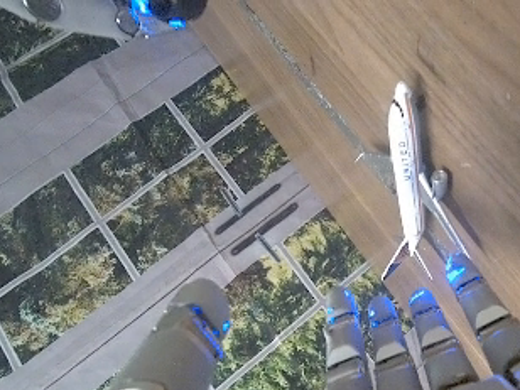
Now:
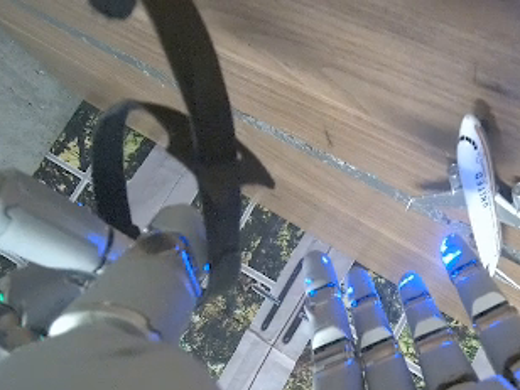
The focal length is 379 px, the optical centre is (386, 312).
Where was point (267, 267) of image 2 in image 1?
[242, 178]
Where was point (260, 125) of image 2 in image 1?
[262, 28]
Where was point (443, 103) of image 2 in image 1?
[395, 66]
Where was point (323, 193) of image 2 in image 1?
[305, 123]
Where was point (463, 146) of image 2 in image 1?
[393, 109]
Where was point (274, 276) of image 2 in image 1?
[245, 188]
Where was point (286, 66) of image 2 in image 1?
out of view
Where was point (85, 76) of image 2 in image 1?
out of view
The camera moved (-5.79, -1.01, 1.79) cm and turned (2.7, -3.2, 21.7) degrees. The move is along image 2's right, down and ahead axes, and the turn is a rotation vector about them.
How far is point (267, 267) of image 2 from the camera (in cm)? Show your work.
Match in image 1: (242, 178)
Lens distortion: small, but non-square pixels can throw off triangulation
Estimated depth ≈ 61.5 cm
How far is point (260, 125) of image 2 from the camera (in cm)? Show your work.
Match in image 1: (262, 28)
Lens distortion: small, but non-square pixels can throw off triangulation
Estimated depth ≈ 35.8 cm
